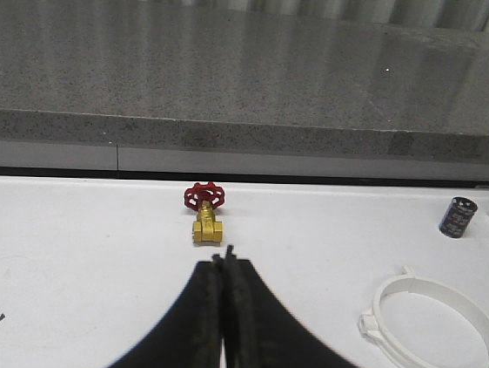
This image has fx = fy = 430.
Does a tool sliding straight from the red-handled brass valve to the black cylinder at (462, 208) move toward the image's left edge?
No

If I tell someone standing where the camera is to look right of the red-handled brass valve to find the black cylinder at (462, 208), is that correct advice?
Yes

